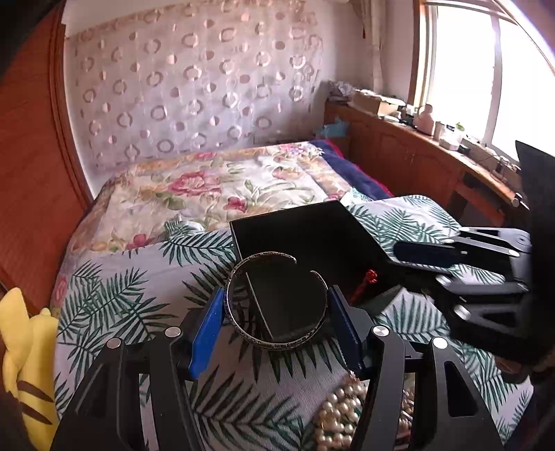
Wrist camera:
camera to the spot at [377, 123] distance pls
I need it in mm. Approx. 1332mm.
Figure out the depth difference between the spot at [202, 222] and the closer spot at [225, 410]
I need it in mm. Approx. 590mm.
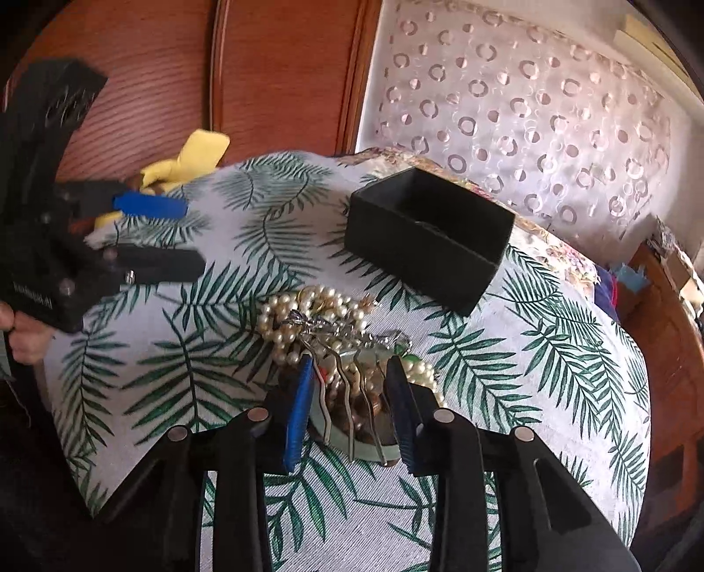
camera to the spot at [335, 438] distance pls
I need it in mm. Approx. 112mm.
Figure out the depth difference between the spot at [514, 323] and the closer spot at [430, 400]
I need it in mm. Approx. 123mm.
